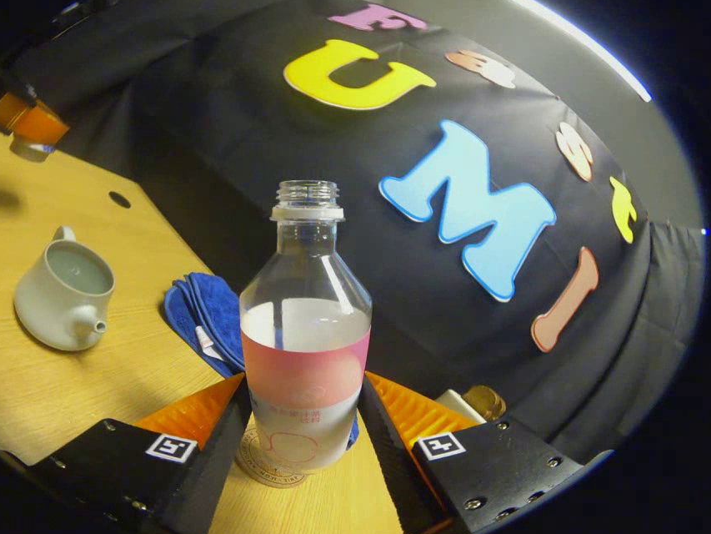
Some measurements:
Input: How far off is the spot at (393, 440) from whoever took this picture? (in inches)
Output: 3.1 in
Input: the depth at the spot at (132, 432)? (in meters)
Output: 0.049 m
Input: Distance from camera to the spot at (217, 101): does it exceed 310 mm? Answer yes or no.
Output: yes
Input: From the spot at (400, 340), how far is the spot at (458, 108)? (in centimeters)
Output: 63.9 cm
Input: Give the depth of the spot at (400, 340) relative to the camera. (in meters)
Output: 0.498 m
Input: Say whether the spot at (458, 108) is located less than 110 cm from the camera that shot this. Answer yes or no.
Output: yes
